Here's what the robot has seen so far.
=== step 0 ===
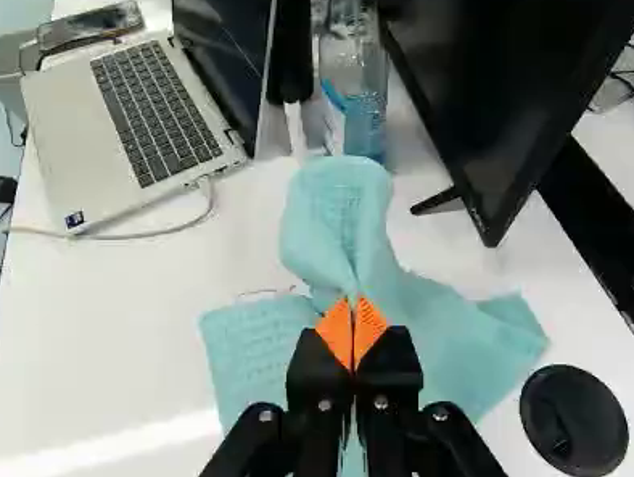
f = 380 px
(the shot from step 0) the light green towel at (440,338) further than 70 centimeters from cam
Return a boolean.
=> false
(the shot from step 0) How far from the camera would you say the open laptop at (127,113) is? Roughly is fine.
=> About 53 centimeters from the camera.
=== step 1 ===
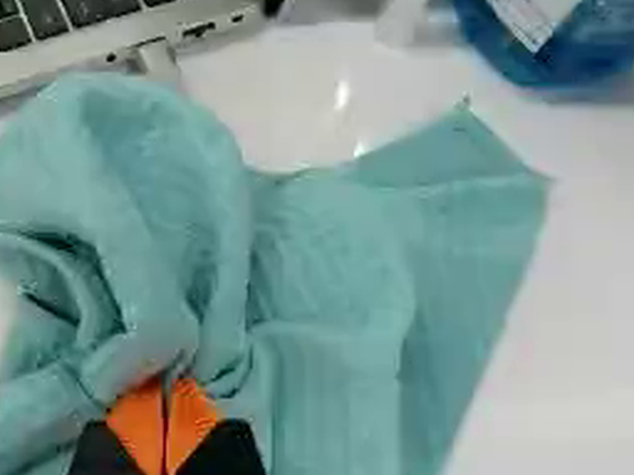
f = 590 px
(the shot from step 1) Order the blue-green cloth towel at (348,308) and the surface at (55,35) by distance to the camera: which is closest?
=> The blue-green cloth towel at (348,308) is in front.
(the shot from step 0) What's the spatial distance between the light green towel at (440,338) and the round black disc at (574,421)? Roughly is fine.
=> 13 centimeters or so.
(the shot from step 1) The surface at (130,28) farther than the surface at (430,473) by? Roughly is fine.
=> The surface at (130,28) is 6 centimeters farther back.
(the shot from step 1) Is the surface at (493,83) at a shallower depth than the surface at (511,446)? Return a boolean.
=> false
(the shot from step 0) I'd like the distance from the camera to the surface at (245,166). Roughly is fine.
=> Close to 49 centimeters.
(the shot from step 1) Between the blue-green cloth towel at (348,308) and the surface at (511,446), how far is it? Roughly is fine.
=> About 8 centimeters, straight-line.
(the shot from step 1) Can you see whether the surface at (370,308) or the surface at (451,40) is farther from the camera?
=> I'd go with the surface at (451,40).
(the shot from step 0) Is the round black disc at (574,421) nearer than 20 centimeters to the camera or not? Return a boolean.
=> false
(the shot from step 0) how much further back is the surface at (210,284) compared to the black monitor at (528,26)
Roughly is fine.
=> Close to 17 centimeters.
